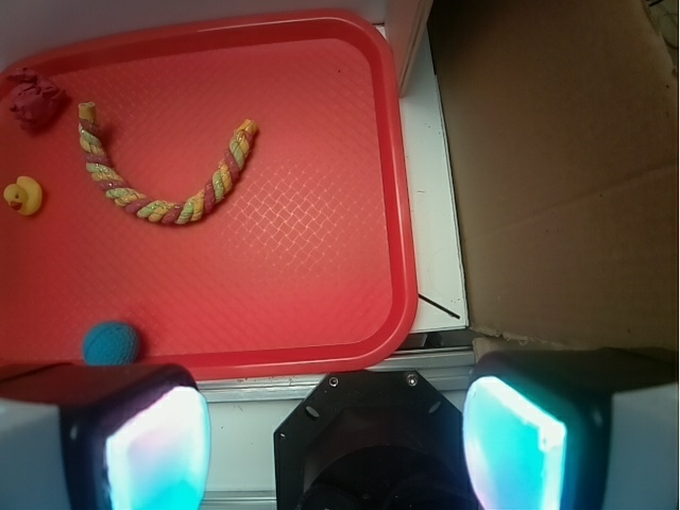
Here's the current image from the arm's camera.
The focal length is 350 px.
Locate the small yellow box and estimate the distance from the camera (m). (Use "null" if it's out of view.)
null
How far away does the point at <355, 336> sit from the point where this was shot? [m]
It's 0.28 m away.
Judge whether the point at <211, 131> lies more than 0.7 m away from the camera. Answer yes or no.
no
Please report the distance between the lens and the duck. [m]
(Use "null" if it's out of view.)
That's 0.29 m.
